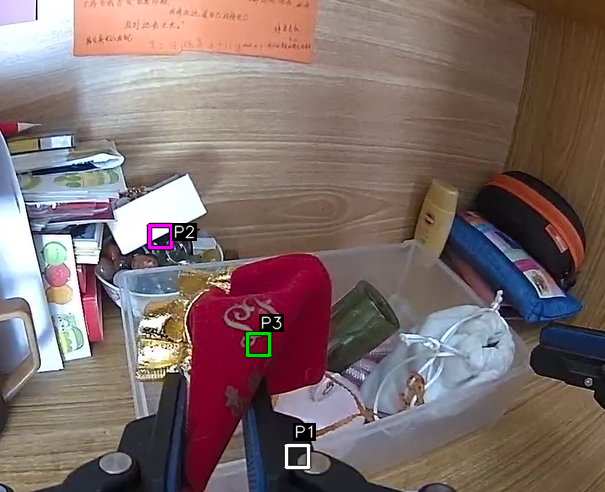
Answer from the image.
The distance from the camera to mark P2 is 310 millimeters.
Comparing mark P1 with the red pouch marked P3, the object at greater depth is the red pouch marked P3.
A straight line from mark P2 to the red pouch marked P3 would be 233 millimeters long.
